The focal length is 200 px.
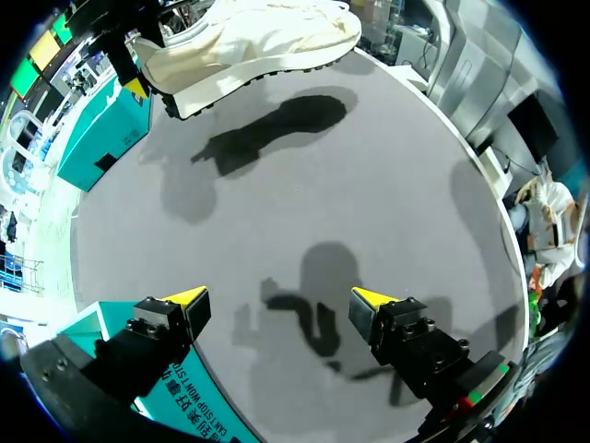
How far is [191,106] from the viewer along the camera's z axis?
17.3 cm

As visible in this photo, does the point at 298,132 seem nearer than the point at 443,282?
No

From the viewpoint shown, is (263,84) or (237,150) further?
(263,84)

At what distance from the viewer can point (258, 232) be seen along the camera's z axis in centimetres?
26.2

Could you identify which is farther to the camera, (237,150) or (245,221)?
(237,150)

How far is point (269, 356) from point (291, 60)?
36.5 cm

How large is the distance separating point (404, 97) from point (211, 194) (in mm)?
446

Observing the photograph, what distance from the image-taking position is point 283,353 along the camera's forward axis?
21.2cm

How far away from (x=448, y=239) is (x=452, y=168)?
14.2cm

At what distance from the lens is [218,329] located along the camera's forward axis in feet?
0.749

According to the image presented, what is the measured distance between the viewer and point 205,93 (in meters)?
0.167

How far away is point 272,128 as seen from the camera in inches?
12.23

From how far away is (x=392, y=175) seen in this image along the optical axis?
265 millimetres

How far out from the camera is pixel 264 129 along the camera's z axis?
31.2cm

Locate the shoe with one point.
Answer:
(250, 41)

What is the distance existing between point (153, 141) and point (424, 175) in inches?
21.89

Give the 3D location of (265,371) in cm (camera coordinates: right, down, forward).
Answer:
(-3.1, 20.6, 20.5)

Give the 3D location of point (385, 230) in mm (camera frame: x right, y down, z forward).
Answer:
(134, 14, 244)
